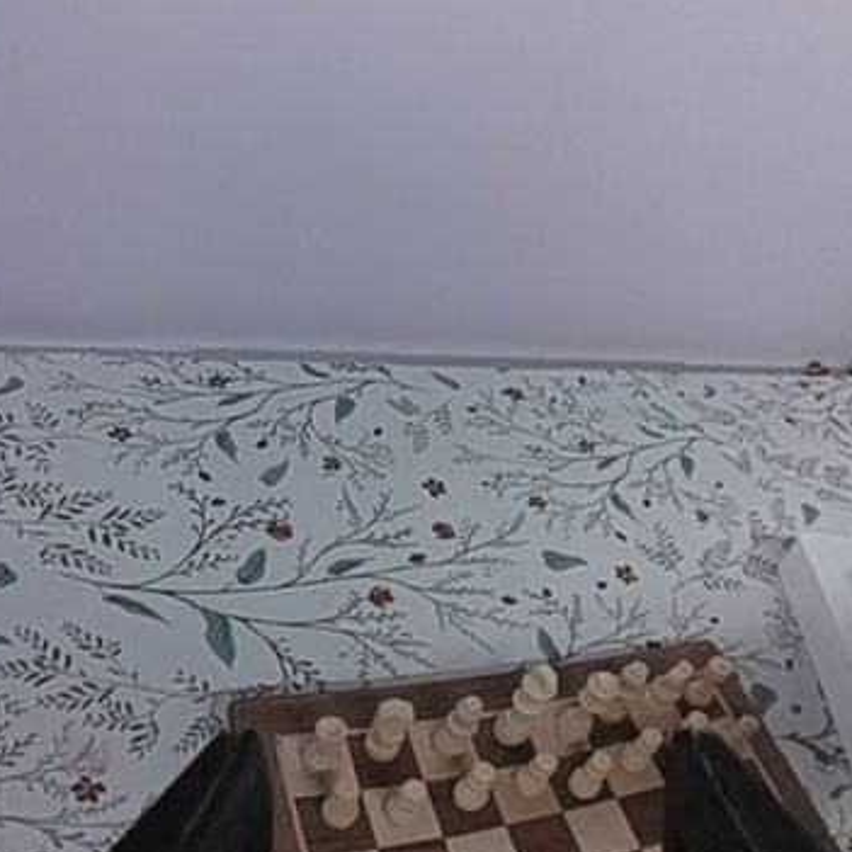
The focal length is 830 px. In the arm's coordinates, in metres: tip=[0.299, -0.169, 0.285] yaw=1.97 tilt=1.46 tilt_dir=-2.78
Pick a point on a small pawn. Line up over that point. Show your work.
Small pawn: at (474, 787)
Where the gripper would land: below the image
Error right in the image ≈ 0.078 m
Error up in the image ≈ 0.130 m
Image right, in the arm's axes = (cos(yaw), sin(yaw)) = (cos(1.97), sin(1.97)) = (-0.389, 0.921)
Image up, in the arm's axes = (-sin(yaw), cos(yaw)) = (-0.921, -0.389)
Move = error right × image right + error up × image up = 0.078 × (-0.389, 0.921) + 0.130 × (-0.921, -0.389) = (-0.150, 0.021) m
New position = tip + move = (0.299, -0.169) + (-0.150, 0.021) = (0.149, -0.148) m
Length of the move = √((-0.150)² + 0.021²) = 0.151 m
Lined up already (within 0.02 m)? 0.151 ≥ 0.02, so no
